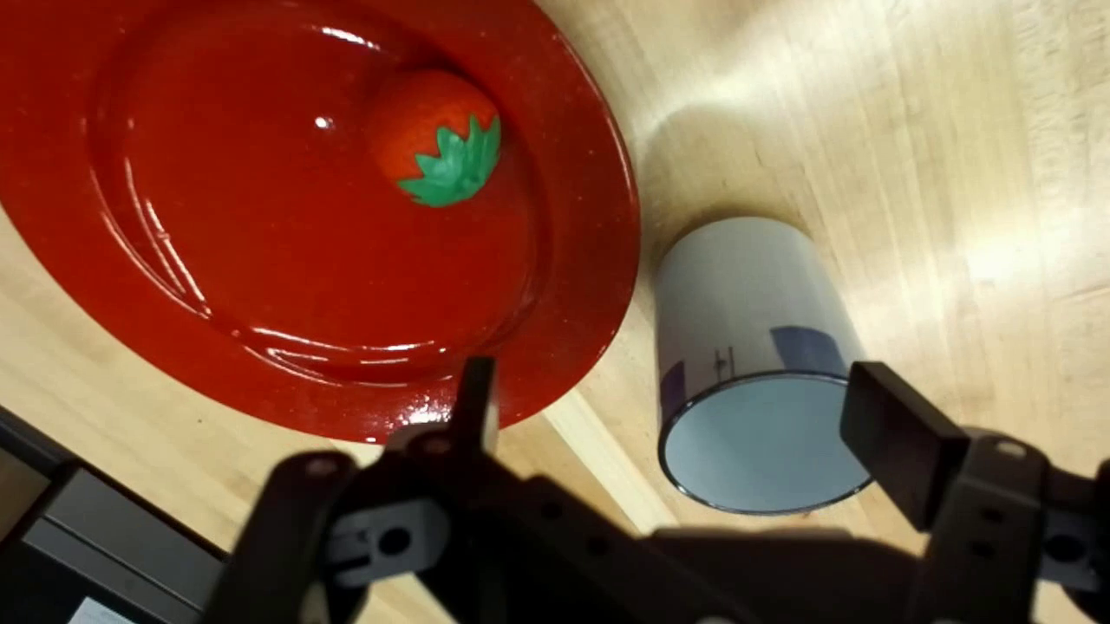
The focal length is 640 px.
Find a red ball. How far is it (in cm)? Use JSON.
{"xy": [433, 137], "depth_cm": 20.4}
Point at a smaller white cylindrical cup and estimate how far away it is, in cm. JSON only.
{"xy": [736, 299], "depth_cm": 21.0}
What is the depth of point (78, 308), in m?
0.332
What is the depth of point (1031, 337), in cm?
28.6
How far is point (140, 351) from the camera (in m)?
0.323
